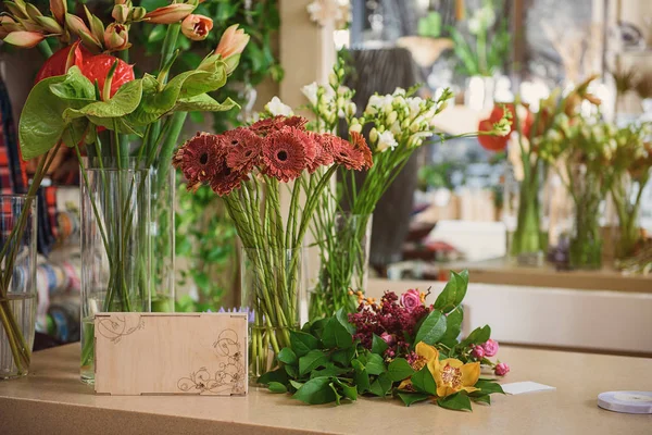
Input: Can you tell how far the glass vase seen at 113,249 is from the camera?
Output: 1.87 m.
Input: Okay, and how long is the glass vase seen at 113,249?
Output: 0.31 m.
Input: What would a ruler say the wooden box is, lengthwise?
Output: 0.20 m.
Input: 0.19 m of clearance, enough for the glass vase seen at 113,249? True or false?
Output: True.
